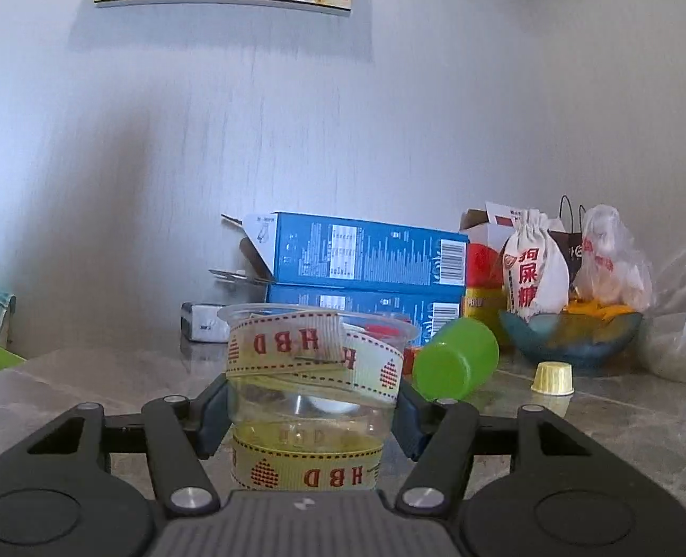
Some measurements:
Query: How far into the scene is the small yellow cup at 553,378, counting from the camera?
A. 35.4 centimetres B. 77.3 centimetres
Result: A
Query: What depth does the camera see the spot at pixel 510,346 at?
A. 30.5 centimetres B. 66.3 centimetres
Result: B
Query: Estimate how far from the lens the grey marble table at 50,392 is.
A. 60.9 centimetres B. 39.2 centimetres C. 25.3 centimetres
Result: C
